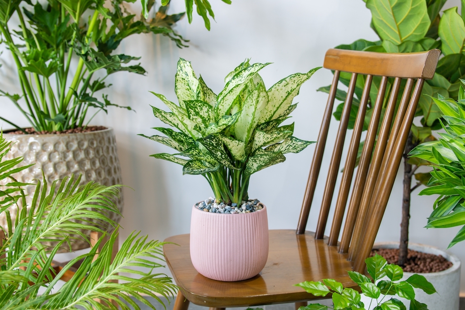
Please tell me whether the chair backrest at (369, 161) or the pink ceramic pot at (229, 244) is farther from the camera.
chair backrest
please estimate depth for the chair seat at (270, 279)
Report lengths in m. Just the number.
1.19
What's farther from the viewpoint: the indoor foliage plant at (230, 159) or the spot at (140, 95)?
spot at (140, 95)
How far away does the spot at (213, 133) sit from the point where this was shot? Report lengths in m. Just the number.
1.08
